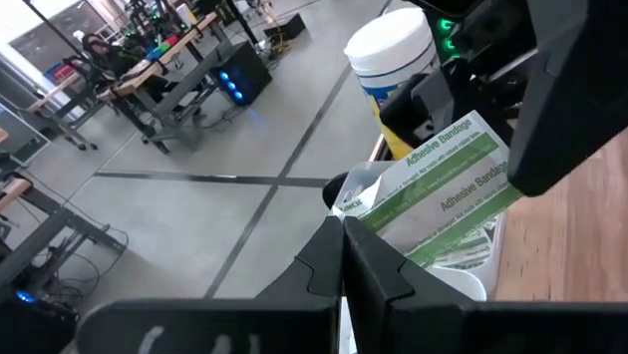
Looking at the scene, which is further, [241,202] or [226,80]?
[226,80]

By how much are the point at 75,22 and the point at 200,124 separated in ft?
6.460

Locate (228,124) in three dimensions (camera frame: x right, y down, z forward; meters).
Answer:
(-0.882, -0.548, 3.361)

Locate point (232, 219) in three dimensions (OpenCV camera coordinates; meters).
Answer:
(-0.545, 0.287, 2.173)

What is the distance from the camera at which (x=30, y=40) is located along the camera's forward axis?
425.7 centimetres

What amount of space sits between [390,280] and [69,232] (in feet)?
11.552

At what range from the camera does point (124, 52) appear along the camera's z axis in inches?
122.70

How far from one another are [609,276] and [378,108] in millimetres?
307

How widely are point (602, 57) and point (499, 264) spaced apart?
31.1 centimetres

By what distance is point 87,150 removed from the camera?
509.7cm

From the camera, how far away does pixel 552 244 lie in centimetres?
34.1

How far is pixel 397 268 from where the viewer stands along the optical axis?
0.070m

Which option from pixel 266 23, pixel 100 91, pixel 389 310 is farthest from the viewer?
pixel 266 23

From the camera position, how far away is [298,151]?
2364 millimetres

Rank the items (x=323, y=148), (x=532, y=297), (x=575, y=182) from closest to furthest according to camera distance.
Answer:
(x=532, y=297)
(x=575, y=182)
(x=323, y=148)

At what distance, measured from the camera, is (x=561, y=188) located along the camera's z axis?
14.81 inches

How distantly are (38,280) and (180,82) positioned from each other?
6.555ft

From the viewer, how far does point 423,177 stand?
0.112m

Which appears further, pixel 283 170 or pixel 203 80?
pixel 203 80

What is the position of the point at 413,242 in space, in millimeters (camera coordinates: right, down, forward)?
(34, 22, 108)

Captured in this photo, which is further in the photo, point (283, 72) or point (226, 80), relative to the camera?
point (283, 72)

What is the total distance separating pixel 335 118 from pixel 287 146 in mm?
421

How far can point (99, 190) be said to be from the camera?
12.541 ft
